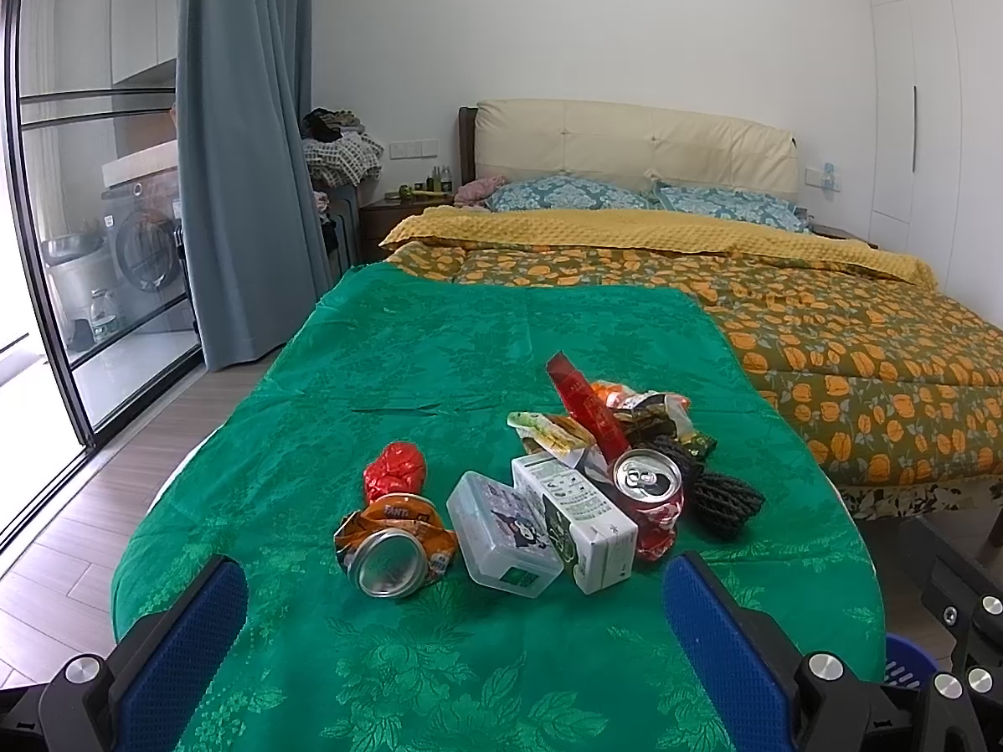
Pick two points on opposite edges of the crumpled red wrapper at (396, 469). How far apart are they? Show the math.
Actual size ≈ 5.5 cm
Opposite edges: (363, 477), (426, 463)
Apparent size = √((426 − 363)² + (477 − 463)²) = 65 px
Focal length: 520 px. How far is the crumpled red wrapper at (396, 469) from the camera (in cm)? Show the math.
Depth = focal length × actual size ÷ apparent size = 520 × 5.5 ÷ 65 = 44.0 cm
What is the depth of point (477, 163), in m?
2.296
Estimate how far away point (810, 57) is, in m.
1.675
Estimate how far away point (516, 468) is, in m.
0.401
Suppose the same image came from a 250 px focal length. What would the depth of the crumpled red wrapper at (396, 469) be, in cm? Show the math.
Depth = focal length × actual size ÷ apparent size = 250 × 5.5 ÷ 65 = 21.2 cm
